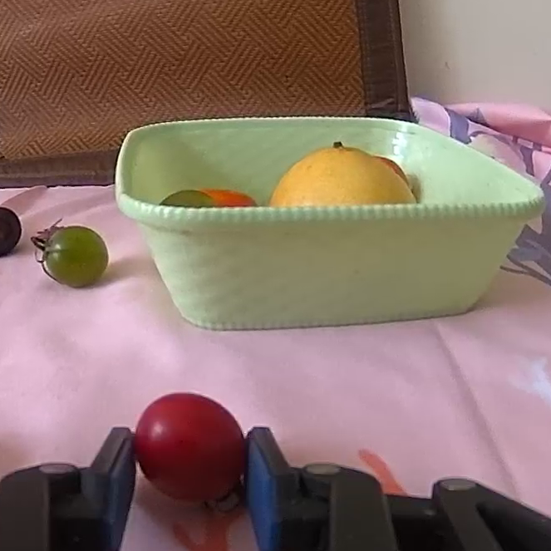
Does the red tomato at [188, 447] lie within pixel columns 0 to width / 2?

yes

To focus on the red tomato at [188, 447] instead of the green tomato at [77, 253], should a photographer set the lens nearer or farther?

nearer

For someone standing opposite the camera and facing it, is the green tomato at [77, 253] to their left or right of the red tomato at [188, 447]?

right

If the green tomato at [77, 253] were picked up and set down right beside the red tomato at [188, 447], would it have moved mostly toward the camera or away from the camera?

toward the camera

